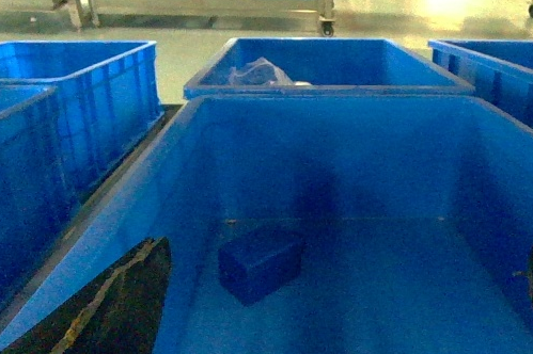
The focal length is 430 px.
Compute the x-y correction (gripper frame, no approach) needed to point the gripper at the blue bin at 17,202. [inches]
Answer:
left 12 in, down 7 in
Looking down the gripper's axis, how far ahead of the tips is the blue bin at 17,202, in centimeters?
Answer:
approx. 27 cm
